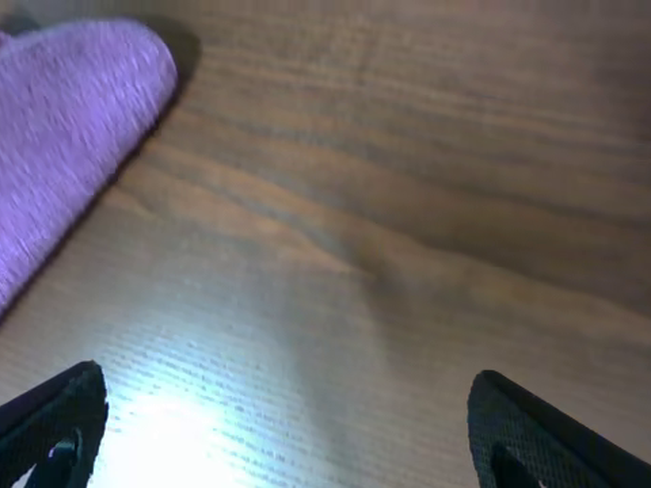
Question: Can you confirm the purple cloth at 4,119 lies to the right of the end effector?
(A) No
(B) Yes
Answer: (A) No

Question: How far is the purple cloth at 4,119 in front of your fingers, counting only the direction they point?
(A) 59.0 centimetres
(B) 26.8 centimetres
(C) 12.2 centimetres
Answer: (C) 12.2 centimetres

